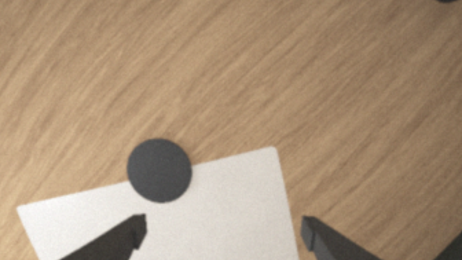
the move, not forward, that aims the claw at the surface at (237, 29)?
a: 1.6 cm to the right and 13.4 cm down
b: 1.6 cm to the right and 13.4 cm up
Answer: b
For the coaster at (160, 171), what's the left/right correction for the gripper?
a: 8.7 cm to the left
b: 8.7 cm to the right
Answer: a
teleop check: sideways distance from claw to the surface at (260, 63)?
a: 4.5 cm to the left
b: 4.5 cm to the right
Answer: b
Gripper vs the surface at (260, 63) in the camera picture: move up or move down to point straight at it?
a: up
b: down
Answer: a
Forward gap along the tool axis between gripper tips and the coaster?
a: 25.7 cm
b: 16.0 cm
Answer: a
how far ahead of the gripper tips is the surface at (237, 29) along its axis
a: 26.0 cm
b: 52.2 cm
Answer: a
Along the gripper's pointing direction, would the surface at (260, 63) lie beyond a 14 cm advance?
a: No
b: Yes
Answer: b
